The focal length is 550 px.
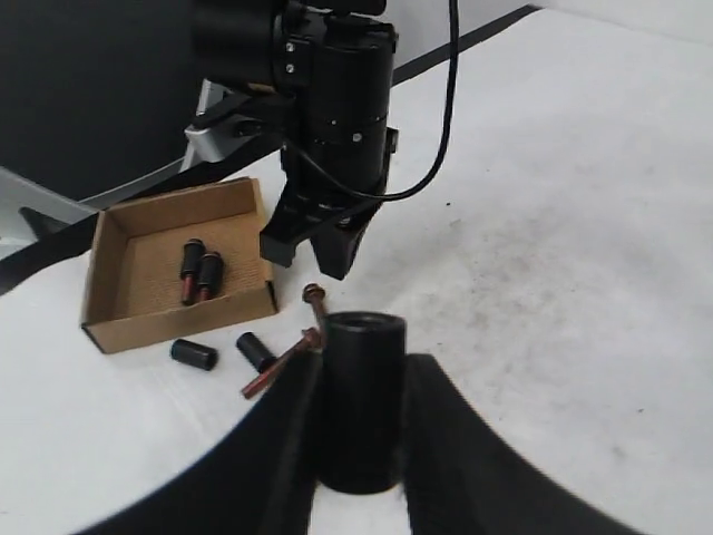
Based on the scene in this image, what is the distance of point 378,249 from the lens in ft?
1.690

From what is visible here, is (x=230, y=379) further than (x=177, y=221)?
No

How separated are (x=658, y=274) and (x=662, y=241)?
42mm

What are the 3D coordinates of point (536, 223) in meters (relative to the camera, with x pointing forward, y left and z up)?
(0.516, -0.168, 0.019)

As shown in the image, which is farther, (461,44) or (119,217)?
(461,44)

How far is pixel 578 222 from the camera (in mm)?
510

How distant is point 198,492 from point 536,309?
40.9 cm

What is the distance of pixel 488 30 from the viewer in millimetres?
844

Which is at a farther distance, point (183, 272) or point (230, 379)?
point (183, 272)

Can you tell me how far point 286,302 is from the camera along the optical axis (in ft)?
1.573

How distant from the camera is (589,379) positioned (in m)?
0.390

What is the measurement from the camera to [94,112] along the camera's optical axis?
839 mm

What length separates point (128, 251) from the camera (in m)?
0.554

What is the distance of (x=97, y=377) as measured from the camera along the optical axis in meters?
0.445

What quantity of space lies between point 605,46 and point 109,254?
0.684 metres

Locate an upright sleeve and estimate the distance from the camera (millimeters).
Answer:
(362, 424), 108 millimeters

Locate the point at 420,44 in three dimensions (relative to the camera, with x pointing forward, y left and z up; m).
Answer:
(1.112, -0.127, 0.402)

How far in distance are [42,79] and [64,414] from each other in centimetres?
54.0
